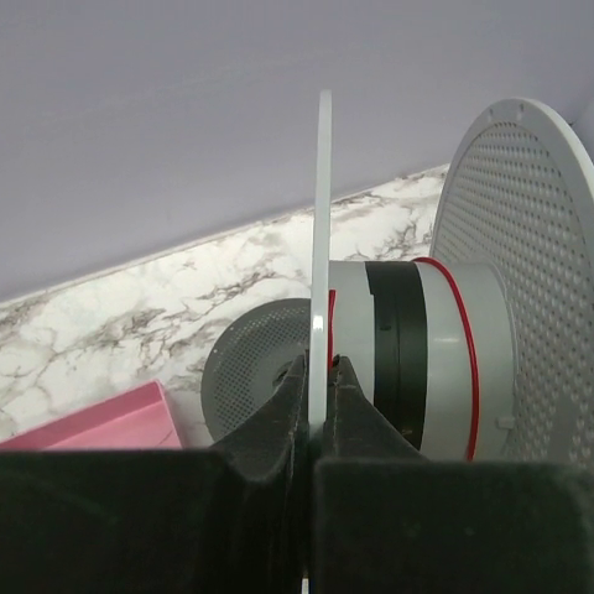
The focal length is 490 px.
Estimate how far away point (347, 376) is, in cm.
11.9
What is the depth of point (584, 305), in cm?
11.5
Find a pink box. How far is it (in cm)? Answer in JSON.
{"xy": [135, 420], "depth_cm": 53.0}
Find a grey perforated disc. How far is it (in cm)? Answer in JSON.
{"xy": [248, 364], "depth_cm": 50.9}
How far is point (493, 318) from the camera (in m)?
0.156
